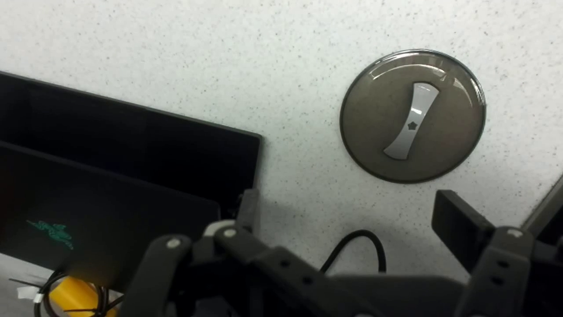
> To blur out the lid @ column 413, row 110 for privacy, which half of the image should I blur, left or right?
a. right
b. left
a
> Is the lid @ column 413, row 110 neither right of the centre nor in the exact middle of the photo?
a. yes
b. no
b
